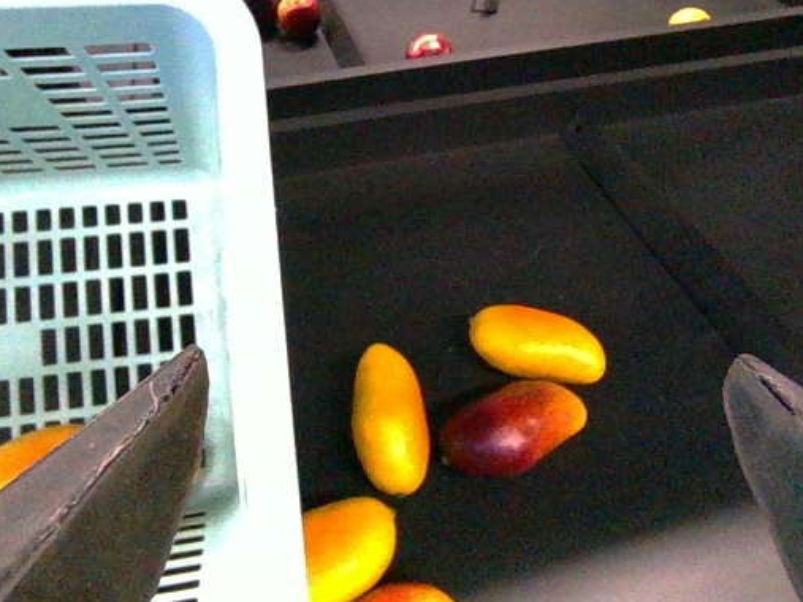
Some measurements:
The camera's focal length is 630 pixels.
Q: If we drive the gripper forward 70 cm, do the fingertips stop short of the point where they'd be even with the basket at (91, 224)? Write 1 for yes and 0 for no.
A: 0
Q: In camera-relative terms, what left/right, up/down and forward/back movement carries the basket at (91, 224) to the position of the mango at (510, 430)? Answer in cm.
A: 28.6 right / 15.9 down / 7.9 forward
